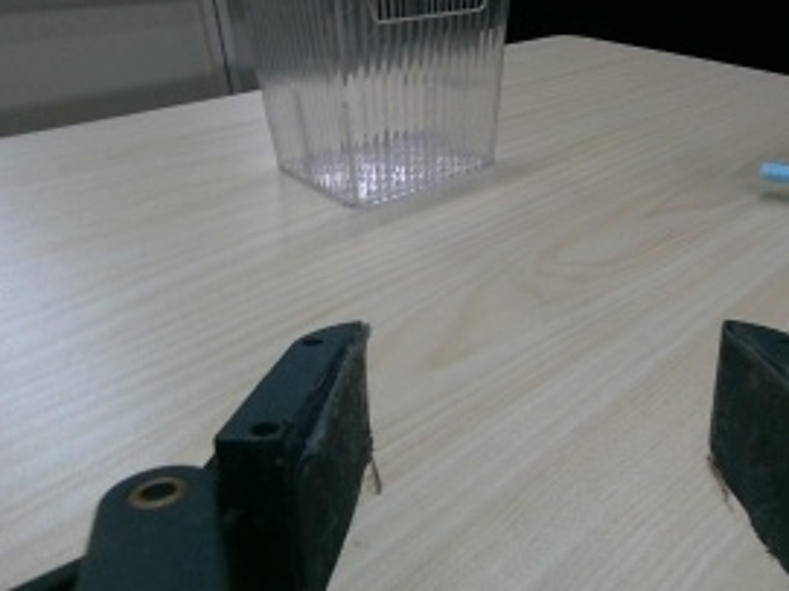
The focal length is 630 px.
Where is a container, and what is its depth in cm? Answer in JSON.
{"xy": [377, 42], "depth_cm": 26.9}
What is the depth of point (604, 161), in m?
0.37
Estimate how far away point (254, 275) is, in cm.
24.5
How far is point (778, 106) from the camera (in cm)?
49.4
